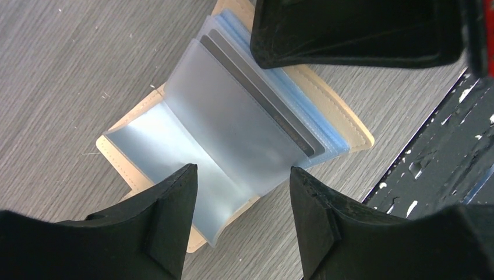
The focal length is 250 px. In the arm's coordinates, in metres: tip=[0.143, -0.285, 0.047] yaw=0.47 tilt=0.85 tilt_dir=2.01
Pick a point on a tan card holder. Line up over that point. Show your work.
Tan card holder: at (349, 119)
Going straight down, the gripper lands at: (241, 167)
Gap right in the picture ≈ 0.052 m
Gap up in the picture ≈ 0.029 m
Picture right, in the arm's axes = (cos(yaw), sin(yaw)) = (cos(0.47), sin(0.47)) = (0.892, 0.453)
Picture up, in the arm's axes = (-sin(yaw), cos(yaw)) = (-0.453, 0.892)
Move = gap right · picture right + gap up · picture up = 0.052 · (0.892, 0.453) + 0.029 · (-0.453, 0.892) = (0.033, 0.049) m
Goal = tip + move = (0.143, -0.285) + (0.033, 0.049) = (0.176, -0.236) m
Distance to move = √(0.033² + 0.049²) = 0.059 m
Already lined up (within 0.02 m)? 0.059 ≥ 0.02, so no
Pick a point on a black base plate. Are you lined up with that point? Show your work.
Black base plate: at (443, 158)
Going straight down, the gripper lands at: (241, 167)
Gap right in the picture ≈ 0.152 m
Gap up in the picture ≈ 0.005 m
Picture right, in the arm's axes = (cos(yaw), sin(yaw)) = (cos(0.47), sin(0.47)) = (0.892, 0.453)
Picture up, in the arm's axes = (-sin(yaw), cos(yaw)) = (-0.453, 0.892)
Move = gap right · picture right + gap up · picture up = 0.152 · (0.892, 0.453) + 0.005 · (-0.453, 0.892) = (0.133, 0.073) m
Goal = tip + move = (0.143, -0.285) + (0.133, 0.073) = (0.276, -0.212) m
Distance to move = √(0.133² + 0.073²) = 0.152 m
Lined up (within 0.02 m)? 0.152 ≥ 0.02, so no
